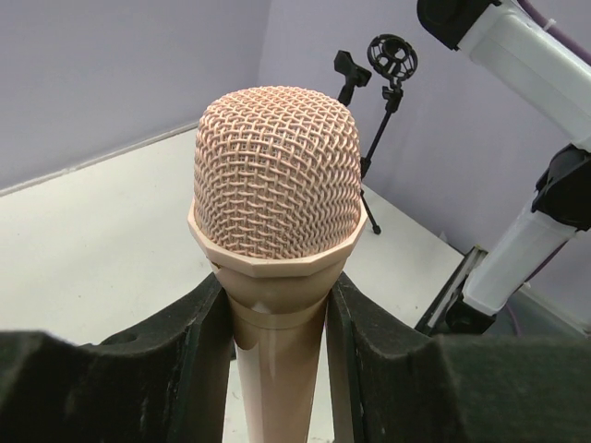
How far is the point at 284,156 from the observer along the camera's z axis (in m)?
0.08

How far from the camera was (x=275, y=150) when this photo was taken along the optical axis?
0.256ft

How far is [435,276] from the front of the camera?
2.564 ft

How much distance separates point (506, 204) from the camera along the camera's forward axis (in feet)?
2.56

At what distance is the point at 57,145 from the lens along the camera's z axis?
71.2 cm

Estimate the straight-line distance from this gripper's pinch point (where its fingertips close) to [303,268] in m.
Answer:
0.06

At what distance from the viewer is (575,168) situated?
37.0cm

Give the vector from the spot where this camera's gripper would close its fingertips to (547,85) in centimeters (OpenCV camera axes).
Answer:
(25.5, -15.9, 20.8)

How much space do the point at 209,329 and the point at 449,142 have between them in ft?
2.69

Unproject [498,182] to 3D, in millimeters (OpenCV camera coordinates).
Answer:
(431, -94, 772)

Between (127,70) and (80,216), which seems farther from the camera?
(127,70)

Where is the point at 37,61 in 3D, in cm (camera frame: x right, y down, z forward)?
(-43.4, -27.4, 59.5)

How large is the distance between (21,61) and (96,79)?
4.97 inches

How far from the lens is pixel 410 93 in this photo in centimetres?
80.0

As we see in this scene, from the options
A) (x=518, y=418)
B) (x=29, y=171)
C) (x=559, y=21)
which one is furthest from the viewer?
(x=29, y=171)

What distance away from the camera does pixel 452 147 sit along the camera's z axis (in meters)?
0.80

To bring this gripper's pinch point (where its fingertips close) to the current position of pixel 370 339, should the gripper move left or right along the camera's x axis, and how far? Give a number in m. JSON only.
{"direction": "right", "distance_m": 0.021}

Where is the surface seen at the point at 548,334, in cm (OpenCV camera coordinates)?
(52.5, 22.7, 74.7)

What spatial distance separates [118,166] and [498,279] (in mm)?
755

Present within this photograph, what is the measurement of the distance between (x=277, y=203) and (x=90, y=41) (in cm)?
74.3

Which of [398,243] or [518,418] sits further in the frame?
[398,243]

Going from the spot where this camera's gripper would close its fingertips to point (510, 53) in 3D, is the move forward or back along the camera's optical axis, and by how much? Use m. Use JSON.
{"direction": "forward", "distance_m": 0.210}

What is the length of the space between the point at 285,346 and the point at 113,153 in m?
0.82

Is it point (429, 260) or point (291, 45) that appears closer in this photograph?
point (429, 260)

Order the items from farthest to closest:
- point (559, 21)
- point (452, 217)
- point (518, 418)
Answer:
point (452, 217)
point (559, 21)
point (518, 418)

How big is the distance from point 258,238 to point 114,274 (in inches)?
24.10

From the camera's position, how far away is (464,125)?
760 mm
